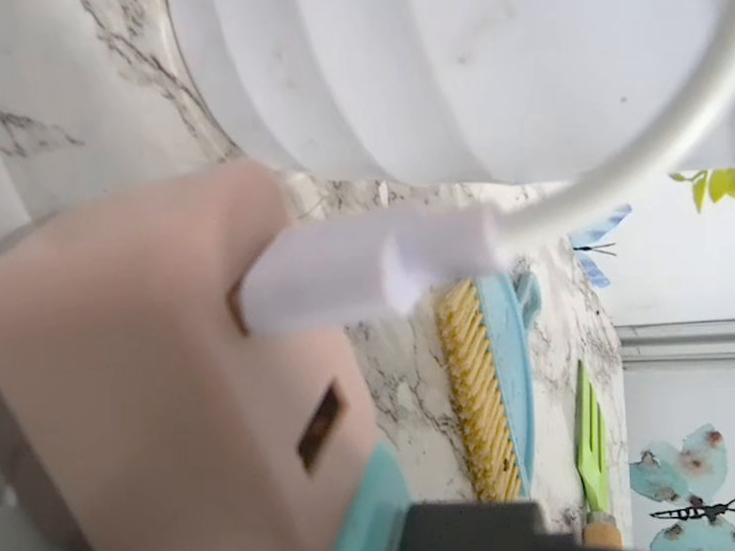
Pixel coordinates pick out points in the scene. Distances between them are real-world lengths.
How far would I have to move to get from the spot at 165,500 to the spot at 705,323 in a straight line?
The segment joining the spot at 165,500 and the spot at 705,323 has a length of 77.8 cm.
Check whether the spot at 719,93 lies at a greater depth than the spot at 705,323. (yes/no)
no
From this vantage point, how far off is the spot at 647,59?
The photo places the spot at 647,59 at a depth of 12.3 cm.
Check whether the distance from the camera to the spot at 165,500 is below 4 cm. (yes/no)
no
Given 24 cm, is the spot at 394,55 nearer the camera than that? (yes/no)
yes
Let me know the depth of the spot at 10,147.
The spot at 10,147 lies at roughly 12.0 cm from the camera.
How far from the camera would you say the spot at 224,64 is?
The distance from the camera to the spot at 224,64 is 15.8 cm.
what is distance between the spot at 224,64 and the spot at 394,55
The distance of the spot at 224,64 from the spot at 394,55 is about 4.7 cm.
